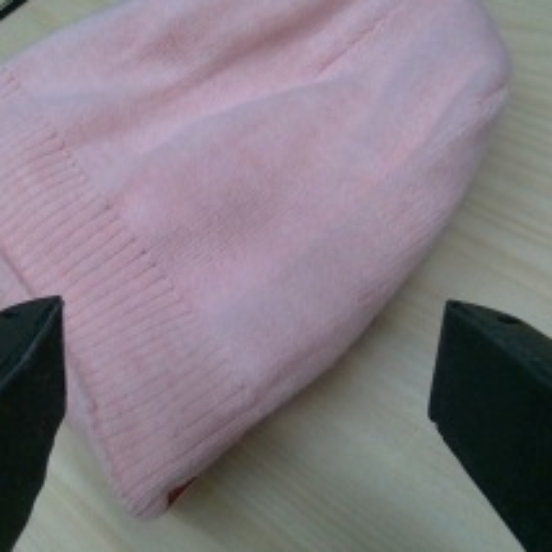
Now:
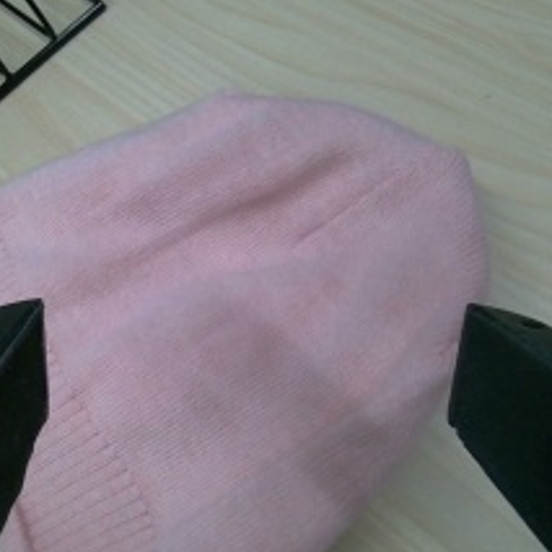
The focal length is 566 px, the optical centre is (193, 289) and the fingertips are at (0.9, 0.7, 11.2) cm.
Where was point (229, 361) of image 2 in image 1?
[266, 157]
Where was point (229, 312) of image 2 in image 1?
[261, 118]
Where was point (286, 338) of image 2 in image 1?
[320, 137]
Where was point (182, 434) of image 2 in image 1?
[223, 233]
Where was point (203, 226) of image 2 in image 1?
[227, 66]
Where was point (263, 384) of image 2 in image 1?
[300, 178]
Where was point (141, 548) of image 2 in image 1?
[188, 338]
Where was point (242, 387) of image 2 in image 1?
[280, 181]
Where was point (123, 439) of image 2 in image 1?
[160, 243]
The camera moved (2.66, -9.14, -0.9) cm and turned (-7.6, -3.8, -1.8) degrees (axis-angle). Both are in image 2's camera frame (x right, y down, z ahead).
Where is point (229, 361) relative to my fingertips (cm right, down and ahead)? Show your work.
Same point in image 1: (266, 157)
Lens distortion: small
With the camera's turn undone = (266, 157) rotated by (7.6, 3.8, 1.8) degrees = (314, 76)
Disparity in y = 76 - 361 = -285 px
Pixels from centre = 76 - 289 = -213 px
Depth = (focal length * move down - pixels from centre * move ahead) / disparity = (566 * (-9.14) - (-213) * (-0.9)) / (-285) = (-5173.24 - 191.7) / (-285) = -5364.94 / (-285) = 18.8 cm
Right of the camera = (x - centre x) * depth / focal length = (229 - 193) * 18.8 / 566 = 1.2 cm
Down from the camera = (y - centre y) * depth / focal length = (361 - 289) * 18.8 / 566 = 2.4 cm
From the fingertips = (right, down, depth) - fingertips = (1.2, 2.4, 18.8) - (0.9, 0.7, 11.2) = (0.3, 1.7, 7.6) cm
Between the fingers? no
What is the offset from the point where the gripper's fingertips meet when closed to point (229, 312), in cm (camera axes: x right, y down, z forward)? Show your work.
Same point in image 1: (261, 118)
Lens distortion: small
With the camera's turn undone = (261, 118) rotated by (7.6, 3.8, 1.8) degrees = (311, 33)
Disparity in y = 33 - 312 = -279 px
Pixels from centre = 33 - 289 = -256 px
Depth = (focal length * move down - pixels from centre * move ahead) / disparity = (566 * (-9.14) - (-256) * (-0.9)) / (-279) = (-5173.24 - 230.4) / (-279) = -5403.64 / (-279) = 19.4 cm
Right of the camera = (x - centre x) * depth / focal length = (229 - 193) * 19.4 / 566 = 1.2 cm
Down from the camera = (y - centre y) * depth / focal length = (312 - 289) * 19.4 / 566 = 0.8 cm
From the fingertips = (right, down, depth) - fingertips = (1.2, 0.8, 19.4) - (0.9, 0.7, 11.2) = (0.3, 0.1, 8.2) cm
Between the fingers? no
